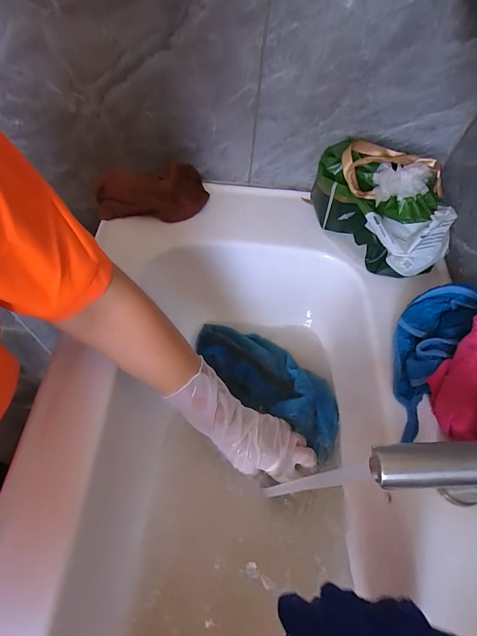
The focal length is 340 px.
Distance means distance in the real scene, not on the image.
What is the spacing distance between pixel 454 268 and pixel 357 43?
0.291 m

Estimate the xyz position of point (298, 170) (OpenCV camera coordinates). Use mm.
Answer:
(90, -222, 512)

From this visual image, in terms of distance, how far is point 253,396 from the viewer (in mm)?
470

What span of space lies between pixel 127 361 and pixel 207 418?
0.374ft

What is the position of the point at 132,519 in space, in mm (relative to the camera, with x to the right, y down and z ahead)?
(-118, 223, 377)

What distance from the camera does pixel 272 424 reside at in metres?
0.438

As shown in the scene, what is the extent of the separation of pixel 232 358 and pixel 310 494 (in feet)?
0.660

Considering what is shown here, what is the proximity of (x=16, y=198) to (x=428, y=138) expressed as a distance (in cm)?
49.0

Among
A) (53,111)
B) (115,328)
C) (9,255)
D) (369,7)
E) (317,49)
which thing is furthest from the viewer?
(53,111)

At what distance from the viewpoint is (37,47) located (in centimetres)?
39.2

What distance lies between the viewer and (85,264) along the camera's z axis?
260 mm

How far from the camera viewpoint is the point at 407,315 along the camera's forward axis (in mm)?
382

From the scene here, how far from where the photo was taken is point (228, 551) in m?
0.375

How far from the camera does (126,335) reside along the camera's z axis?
12.28 inches

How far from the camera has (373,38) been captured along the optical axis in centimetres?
37.1

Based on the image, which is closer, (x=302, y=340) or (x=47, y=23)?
(x=47, y=23)

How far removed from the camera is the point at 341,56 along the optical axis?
0.386 metres

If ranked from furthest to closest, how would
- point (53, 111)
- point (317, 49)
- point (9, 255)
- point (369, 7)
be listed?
1. point (53, 111)
2. point (317, 49)
3. point (369, 7)
4. point (9, 255)

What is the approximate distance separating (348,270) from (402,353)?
142mm

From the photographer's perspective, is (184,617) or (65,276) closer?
(65,276)

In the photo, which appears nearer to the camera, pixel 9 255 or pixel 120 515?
pixel 9 255

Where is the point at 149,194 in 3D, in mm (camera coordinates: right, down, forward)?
(-124, -172, 474)

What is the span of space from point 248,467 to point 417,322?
0.259 metres
